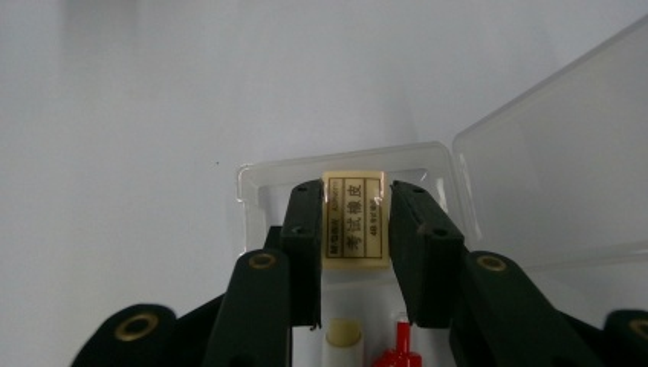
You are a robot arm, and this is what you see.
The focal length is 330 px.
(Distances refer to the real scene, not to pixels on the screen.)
- The point at (558, 239) from the point at (584, 118), distance?
- 5.2cm
- distance camera the point at (324, 107)
- 14.1cm
- From the viewpoint of this shot, is the point at (393, 306) under 5cm away? True or false?
- false
- In terms of depth, which comes first from the camera: the point at (558, 239) or the point at (84, 150)?
- the point at (558, 239)
- Please report the distance between the lens and the point at (93, 266).
- 12.8cm
- Let me know the depth of the point at (641, 237).
- 11.6cm
- From this vantage point, how far off is the point at (584, 118)?
- 13.1cm
